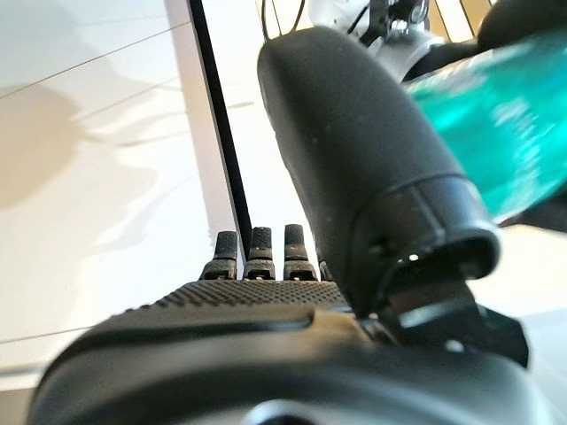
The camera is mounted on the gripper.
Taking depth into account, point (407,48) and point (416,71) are 1.8 centimetres apart.
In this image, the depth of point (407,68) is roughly 20.2 centimetres.
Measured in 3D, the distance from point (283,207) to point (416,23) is 22.1 centimetres.
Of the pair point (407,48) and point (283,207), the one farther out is point (283,207).
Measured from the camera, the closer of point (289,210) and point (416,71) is point (416,71).
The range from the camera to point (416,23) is 19.7 centimetres.
